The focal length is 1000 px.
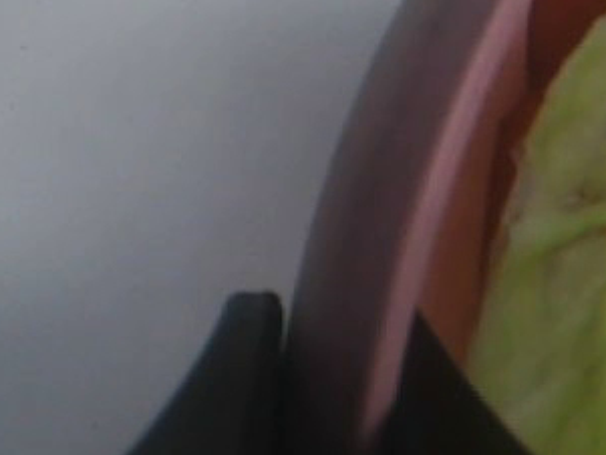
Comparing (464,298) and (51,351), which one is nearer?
(464,298)

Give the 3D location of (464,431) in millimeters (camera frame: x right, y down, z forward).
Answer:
(14, 17, 88)

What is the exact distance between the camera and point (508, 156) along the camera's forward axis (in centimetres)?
12.4

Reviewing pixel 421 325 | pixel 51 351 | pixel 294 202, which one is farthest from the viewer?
pixel 294 202

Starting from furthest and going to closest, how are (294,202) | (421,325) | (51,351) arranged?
(294,202) > (51,351) > (421,325)

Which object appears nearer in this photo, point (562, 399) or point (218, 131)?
point (562, 399)

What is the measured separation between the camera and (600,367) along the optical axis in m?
0.123

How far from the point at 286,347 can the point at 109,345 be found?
0.596 ft

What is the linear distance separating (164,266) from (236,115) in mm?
47

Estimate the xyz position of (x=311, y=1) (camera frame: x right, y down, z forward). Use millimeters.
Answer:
(2, -67, 292)

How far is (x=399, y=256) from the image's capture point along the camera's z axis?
0.309ft

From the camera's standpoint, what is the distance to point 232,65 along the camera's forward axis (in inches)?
11.10

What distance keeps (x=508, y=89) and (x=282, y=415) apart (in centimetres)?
4.9

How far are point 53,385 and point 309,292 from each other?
18.6 centimetres

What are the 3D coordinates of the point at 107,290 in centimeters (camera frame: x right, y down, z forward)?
(-5.3, 1.7, 27.7)

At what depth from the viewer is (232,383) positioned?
95mm

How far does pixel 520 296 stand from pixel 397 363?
0.105ft

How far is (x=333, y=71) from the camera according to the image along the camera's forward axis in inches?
11.87

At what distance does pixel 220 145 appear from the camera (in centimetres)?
28.6

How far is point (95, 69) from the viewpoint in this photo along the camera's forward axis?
0.855ft

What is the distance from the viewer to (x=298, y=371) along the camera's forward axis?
103 millimetres

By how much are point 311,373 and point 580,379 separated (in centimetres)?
4.0
